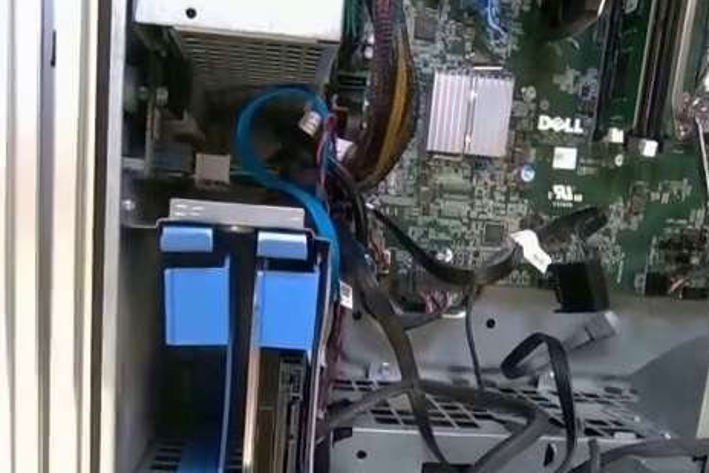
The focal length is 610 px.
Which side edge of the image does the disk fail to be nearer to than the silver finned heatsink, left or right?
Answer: right
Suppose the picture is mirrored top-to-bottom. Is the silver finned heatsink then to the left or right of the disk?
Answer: right
